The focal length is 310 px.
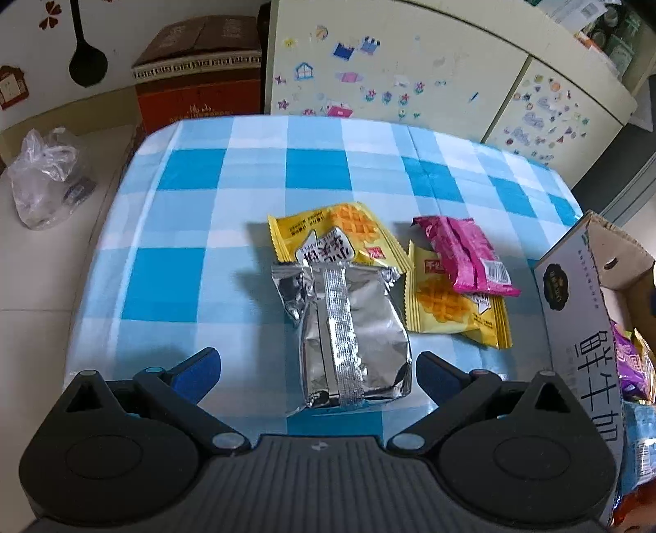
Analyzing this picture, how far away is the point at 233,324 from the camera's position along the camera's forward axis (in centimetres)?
17.7

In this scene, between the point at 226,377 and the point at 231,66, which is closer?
the point at 226,377

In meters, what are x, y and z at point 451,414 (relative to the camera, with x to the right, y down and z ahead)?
(0.035, 0.036, 0.071)

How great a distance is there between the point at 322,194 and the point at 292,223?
48 millimetres

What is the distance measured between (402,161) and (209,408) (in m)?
0.261

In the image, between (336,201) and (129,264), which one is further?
(336,201)

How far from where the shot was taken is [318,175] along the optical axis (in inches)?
9.60

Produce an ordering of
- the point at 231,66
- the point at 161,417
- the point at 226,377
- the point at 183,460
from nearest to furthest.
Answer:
the point at 183,460
the point at 161,417
the point at 226,377
the point at 231,66

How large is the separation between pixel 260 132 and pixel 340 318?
20.5cm

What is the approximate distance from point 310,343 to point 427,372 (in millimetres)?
59

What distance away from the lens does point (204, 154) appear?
24.3cm

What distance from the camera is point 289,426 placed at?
0.505 feet

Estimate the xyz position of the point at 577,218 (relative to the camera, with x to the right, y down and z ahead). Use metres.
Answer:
(0.352, -0.086, 0.298)

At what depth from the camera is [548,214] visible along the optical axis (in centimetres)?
28.3

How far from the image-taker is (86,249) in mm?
477

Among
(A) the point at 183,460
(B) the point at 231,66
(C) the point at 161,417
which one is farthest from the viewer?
(B) the point at 231,66

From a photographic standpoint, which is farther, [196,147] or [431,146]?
[431,146]

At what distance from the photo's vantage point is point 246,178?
234 mm

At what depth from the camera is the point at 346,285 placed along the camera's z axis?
166mm

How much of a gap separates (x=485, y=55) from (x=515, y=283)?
0.764 feet

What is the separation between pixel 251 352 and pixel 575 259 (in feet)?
0.811

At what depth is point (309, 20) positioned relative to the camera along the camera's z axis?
19.1 centimetres

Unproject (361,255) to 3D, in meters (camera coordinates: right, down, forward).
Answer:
(0.026, -0.016, 0.185)
